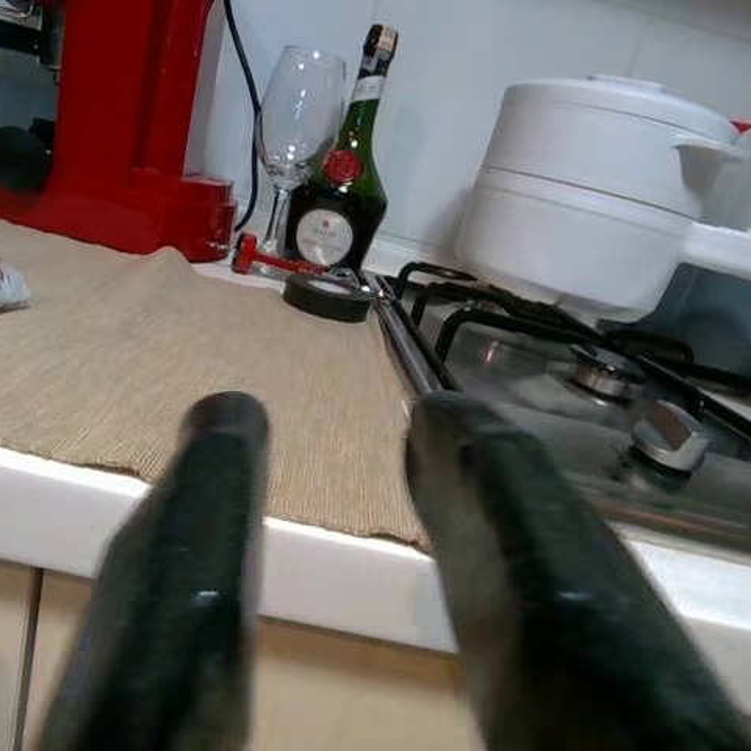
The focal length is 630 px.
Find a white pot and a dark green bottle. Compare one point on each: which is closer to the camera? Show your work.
White pot: pixel (615, 136), depth ≈ 49.0 cm
Dark green bottle: pixel (338, 210), depth ≈ 62.4 cm
Compare the depths: 49.0 < 62.4
Closer: white pot
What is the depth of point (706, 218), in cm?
54.0
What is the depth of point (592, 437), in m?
0.319
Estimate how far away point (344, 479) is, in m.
0.243
